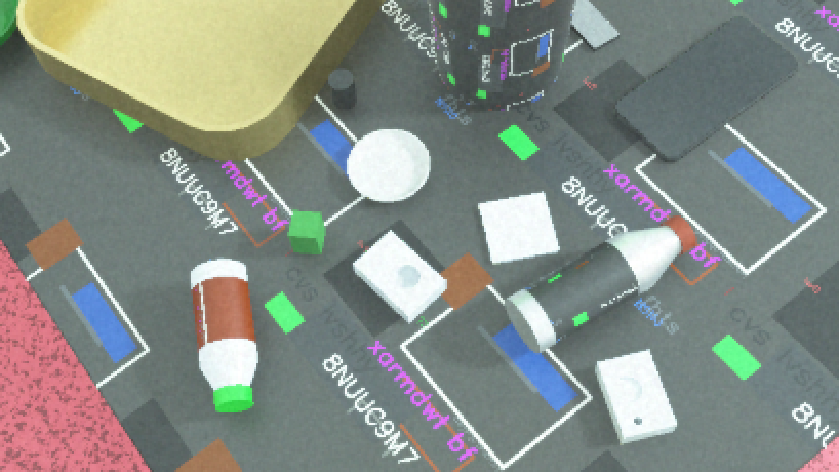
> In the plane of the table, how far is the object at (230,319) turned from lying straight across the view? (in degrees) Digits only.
79
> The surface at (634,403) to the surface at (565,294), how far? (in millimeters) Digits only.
98
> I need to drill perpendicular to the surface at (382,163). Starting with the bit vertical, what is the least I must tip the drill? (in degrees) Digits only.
0
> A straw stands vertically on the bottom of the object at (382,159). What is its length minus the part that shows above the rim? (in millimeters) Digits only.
10
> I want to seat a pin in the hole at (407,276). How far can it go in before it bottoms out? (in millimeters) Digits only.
10
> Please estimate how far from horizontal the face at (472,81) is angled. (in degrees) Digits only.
86
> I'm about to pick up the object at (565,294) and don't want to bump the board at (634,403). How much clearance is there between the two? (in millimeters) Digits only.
29
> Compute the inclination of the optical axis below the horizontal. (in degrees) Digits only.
64
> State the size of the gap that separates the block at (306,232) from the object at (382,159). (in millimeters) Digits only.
43
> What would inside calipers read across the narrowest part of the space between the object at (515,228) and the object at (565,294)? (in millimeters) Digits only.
26
